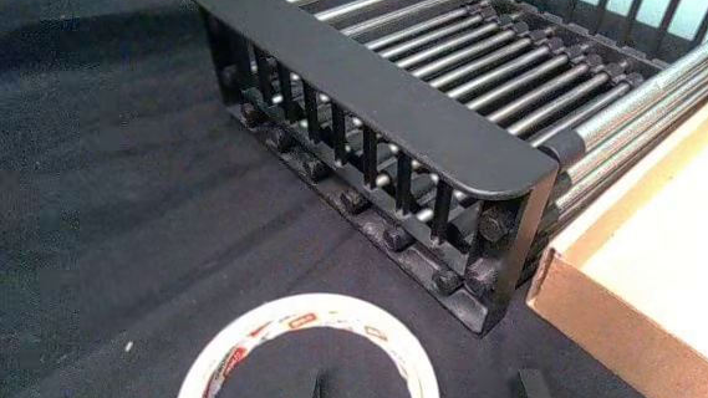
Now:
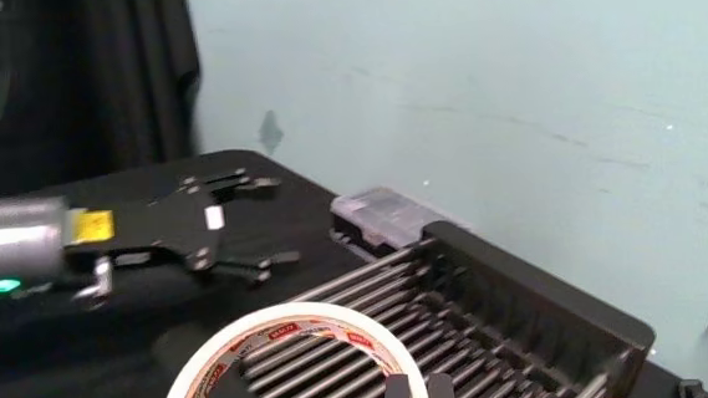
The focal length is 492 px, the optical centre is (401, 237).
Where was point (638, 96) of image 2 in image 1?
out of view
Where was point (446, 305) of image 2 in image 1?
[518, 6]
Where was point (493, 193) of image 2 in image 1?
out of view
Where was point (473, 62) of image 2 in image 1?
out of view
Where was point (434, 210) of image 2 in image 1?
out of view
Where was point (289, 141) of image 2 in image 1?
out of view
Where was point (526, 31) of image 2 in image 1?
out of view
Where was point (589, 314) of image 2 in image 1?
out of view
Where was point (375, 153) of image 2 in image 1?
out of view
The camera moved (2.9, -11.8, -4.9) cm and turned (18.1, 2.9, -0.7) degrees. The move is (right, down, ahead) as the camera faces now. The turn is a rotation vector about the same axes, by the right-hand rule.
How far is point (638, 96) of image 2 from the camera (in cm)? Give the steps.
Match in image 1: out of view, so can't triangulate
Depth by eye ≈ 38.9 cm
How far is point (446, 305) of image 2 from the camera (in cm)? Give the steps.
Match in image 1: (518, 6)
Lens distortion: small
With the camera's turn undone = (518, 6) rotated by (-18.1, -2.9, 0.7) degrees = (484, 179)
Shift in y = 179 − 305 = -126 px
Pixels from centre = 179 − 237 = -58 px
Depth = (focal length × move down − pixels from centre × move ahead) ÷ shift = (492 × (-11.8) − (-58) × (-4.9)) ÷ (-126) = (-5805.6 − 284.2) ÷ (-126) = -6089.8 ÷ (-126) = 48.3 cm
